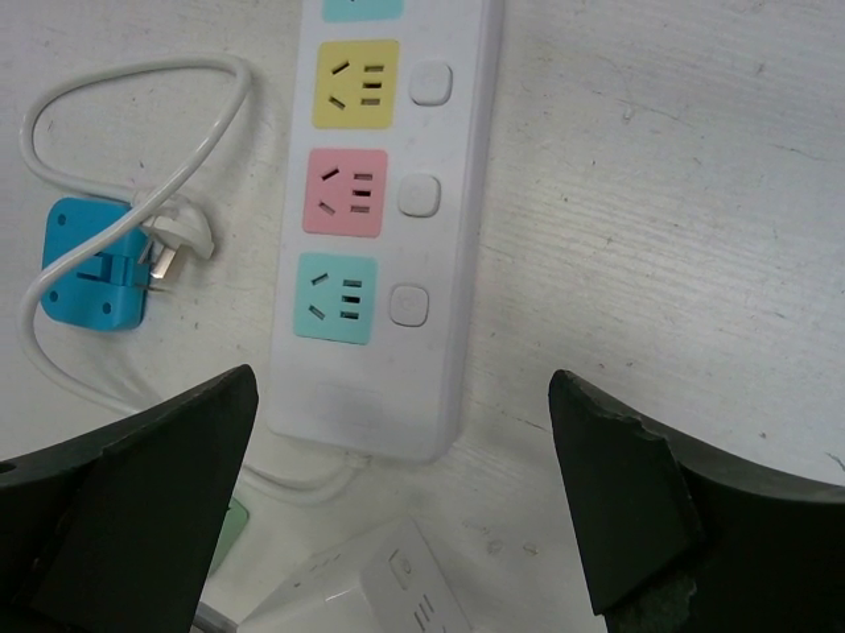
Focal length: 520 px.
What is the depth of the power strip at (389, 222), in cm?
21.2
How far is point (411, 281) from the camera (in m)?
0.197
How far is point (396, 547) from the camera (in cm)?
20.6
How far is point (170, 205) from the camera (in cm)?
23.7
